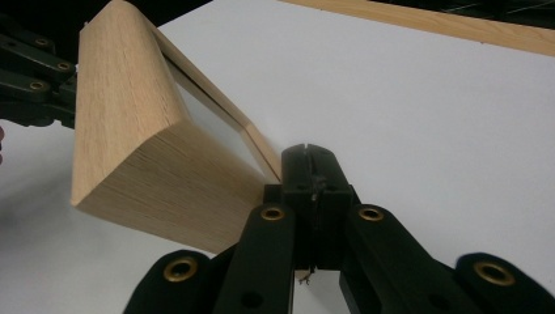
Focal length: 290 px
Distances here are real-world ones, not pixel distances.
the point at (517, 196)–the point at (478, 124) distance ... 6.3cm
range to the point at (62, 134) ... 28.1cm
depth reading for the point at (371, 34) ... 32.1cm
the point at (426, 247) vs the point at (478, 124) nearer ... the point at (426, 247)
